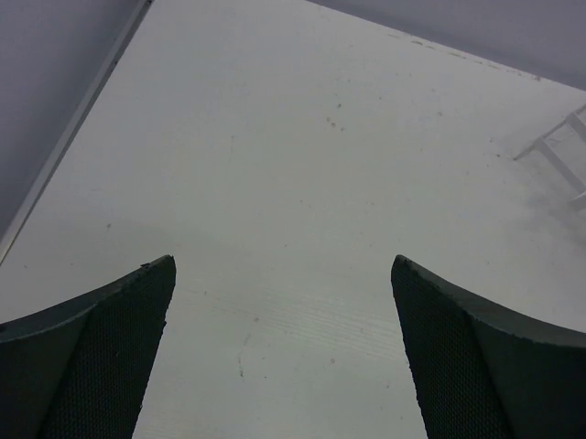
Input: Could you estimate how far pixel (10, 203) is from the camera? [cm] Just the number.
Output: 39.8
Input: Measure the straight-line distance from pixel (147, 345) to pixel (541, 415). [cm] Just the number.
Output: 11.4
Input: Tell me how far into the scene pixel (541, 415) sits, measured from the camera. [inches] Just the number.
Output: 2.4
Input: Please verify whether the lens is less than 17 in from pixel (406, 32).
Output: no
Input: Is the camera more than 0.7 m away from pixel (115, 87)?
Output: no
